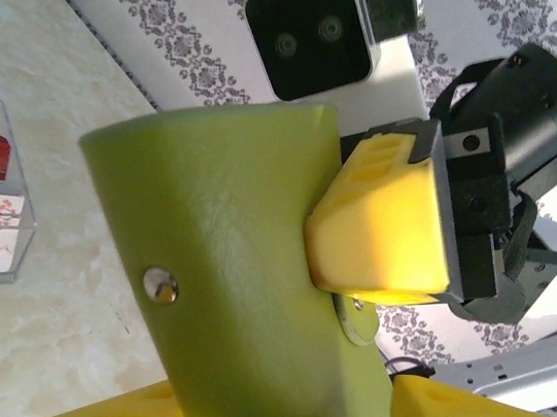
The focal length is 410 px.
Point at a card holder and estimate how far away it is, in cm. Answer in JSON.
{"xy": [4, 211], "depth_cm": 26.4}
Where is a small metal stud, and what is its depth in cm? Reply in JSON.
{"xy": [160, 284], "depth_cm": 6.1}
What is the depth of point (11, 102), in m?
0.383
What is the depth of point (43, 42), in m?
0.476
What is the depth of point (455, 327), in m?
0.722
